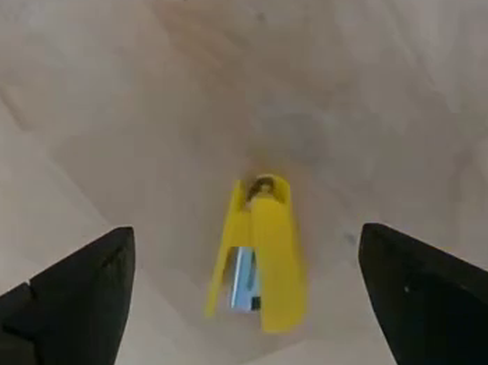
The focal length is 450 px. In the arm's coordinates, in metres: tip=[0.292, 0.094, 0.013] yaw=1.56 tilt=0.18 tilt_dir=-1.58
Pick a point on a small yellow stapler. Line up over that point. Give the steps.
Small yellow stapler: at (260, 254)
Where the gripper would land: (246, 240)
Offset right in the image ≈ 0.003 m
Offset up in the image ≈ -0.004 m
Image right, in the arm's axes = (cos(yaw), sin(yaw)) = (cos(1.56), sin(1.56)) = (0.011, 1.000)
Image up, in the arm's axes = (-sin(yaw), cos(yaw)) = (-1.000, 0.011)
Move = offset right × image right + offset up × image up = 0.003 × (0.011, 1.000) + (-0.004) × (-1.000, 0.011) = (0.004, 0.003) m
New position = tip + move = (0.292, 0.094) + (0.004, 0.003) = (0.296, 0.097) m
Distance to move = √(0.004² + 0.003²) = 0.005 m
Lined up already (within 0.02 m)? 0.005 < 0.02, so yes
